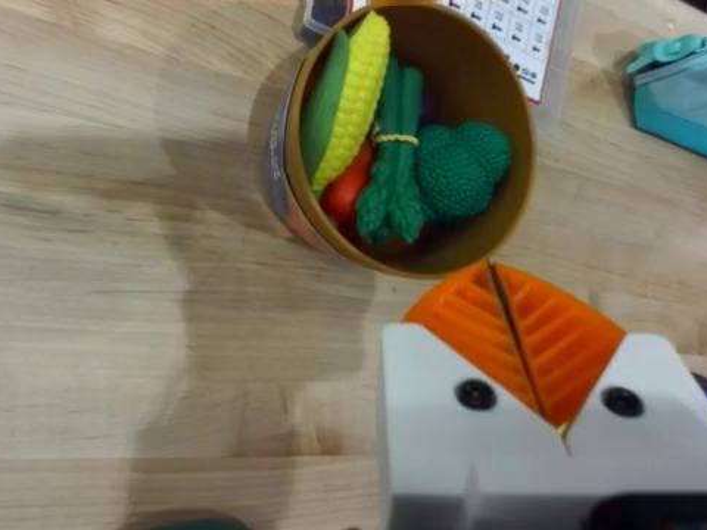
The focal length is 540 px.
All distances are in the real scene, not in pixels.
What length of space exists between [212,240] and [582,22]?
0.338 meters

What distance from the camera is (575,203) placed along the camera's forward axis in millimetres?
430

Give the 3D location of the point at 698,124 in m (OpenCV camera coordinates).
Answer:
(0.287, -0.117, 0.445)

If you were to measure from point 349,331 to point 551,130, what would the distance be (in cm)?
20.6

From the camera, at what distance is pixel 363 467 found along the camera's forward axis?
0.359m

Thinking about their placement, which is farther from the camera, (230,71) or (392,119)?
(230,71)

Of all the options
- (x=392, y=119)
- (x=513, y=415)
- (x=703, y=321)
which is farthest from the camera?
(x=703, y=321)

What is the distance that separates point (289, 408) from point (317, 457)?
39 mm

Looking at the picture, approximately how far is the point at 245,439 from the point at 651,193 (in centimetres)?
39.4

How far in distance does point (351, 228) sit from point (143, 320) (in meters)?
0.128

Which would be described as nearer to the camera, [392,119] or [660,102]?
[392,119]

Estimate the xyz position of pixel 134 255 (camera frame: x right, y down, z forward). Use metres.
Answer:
(-0.121, -0.005, 0.298)

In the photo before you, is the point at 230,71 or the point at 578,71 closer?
the point at 230,71

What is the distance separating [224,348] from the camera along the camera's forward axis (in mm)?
319

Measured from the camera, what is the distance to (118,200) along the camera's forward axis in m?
0.294

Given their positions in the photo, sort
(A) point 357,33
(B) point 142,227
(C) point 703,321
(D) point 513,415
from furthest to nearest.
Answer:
(C) point 703,321 → (B) point 142,227 → (A) point 357,33 → (D) point 513,415

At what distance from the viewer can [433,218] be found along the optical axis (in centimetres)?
28.8

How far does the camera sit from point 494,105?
29.3 cm

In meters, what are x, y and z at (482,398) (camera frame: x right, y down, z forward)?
(0.028, 0.028, 0.114)

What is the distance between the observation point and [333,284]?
13.66 inches

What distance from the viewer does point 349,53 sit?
0.781ft

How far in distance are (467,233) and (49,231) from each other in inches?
8.79

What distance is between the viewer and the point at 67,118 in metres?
0.283
